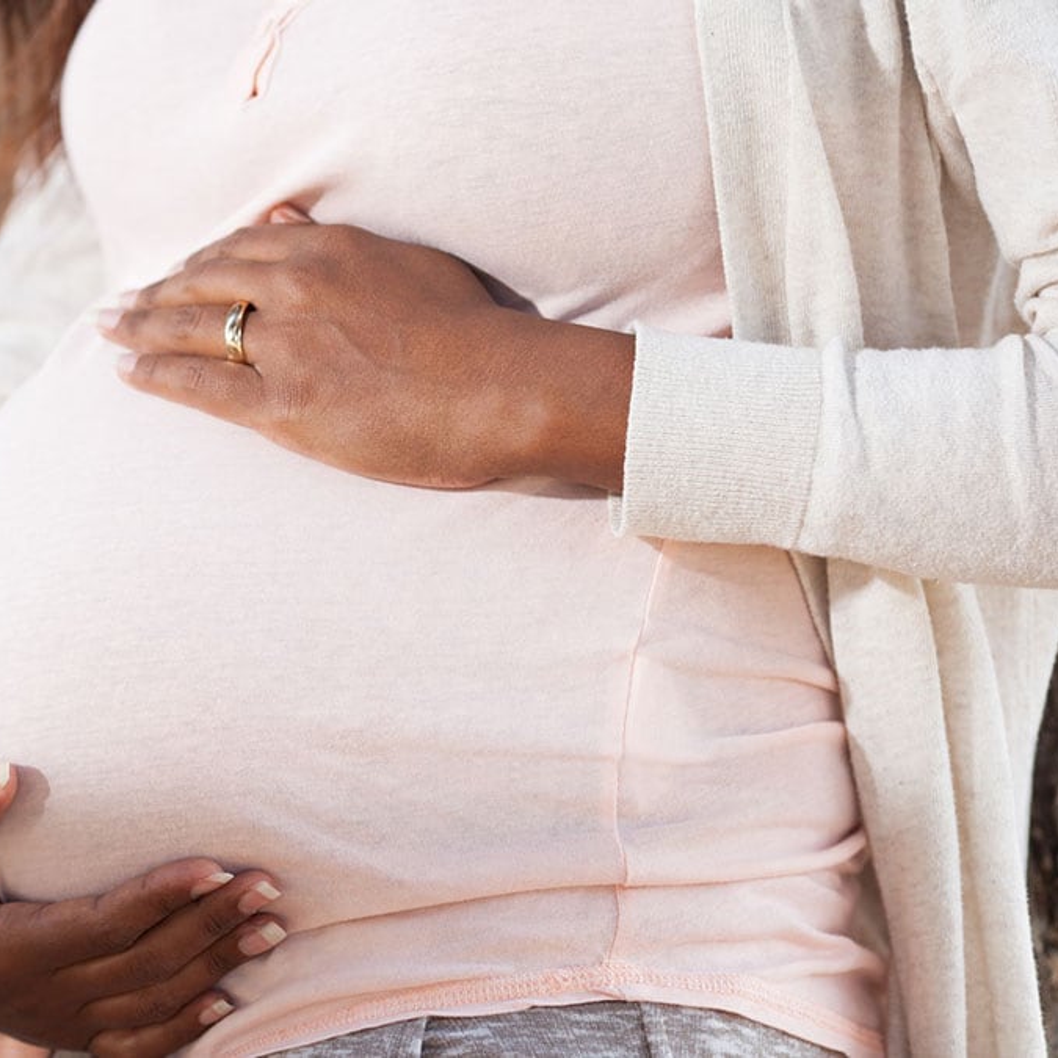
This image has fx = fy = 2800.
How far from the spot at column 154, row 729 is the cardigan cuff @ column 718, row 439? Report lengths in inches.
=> 9.5
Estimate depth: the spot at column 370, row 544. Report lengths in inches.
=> 41.9
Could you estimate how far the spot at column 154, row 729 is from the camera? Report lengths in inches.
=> 42.4
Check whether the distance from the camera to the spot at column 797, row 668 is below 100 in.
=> Yes
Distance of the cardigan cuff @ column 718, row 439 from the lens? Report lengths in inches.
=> 39.8
